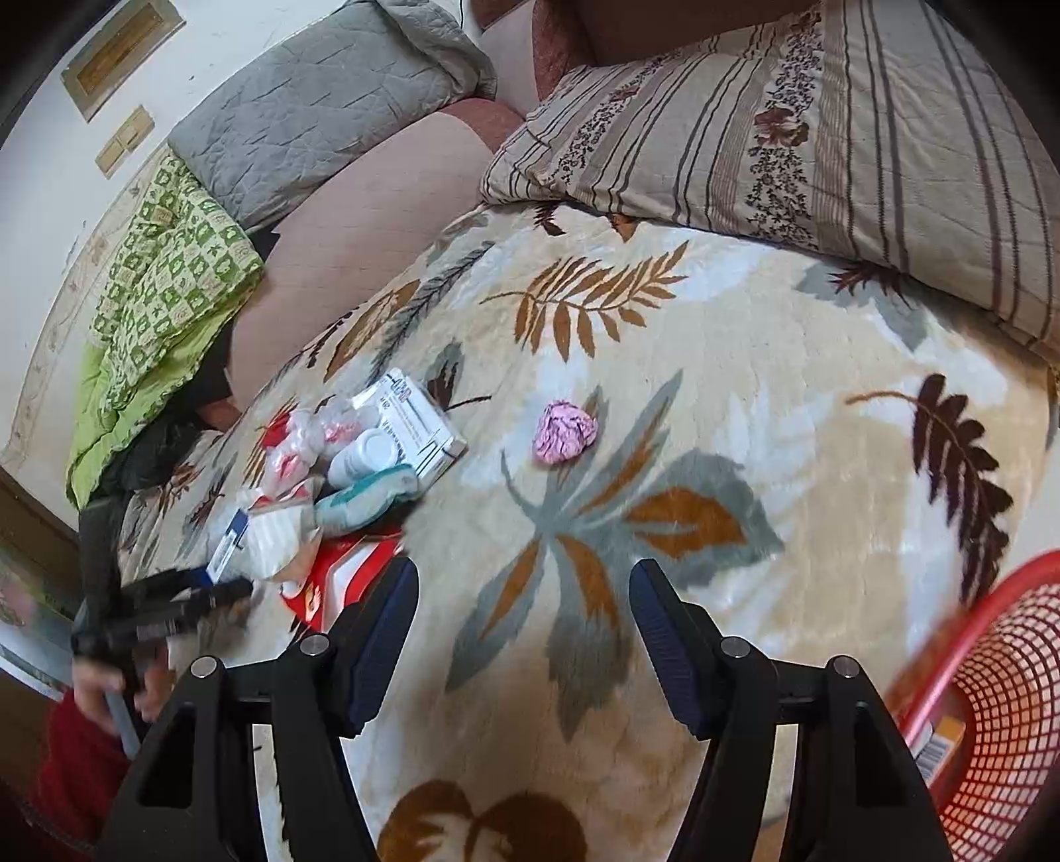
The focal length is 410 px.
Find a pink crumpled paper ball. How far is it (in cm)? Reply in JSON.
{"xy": [565, 431], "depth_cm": 19.9}
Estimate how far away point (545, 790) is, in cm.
12.3
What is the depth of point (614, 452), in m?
0.20
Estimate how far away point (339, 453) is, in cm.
26.6
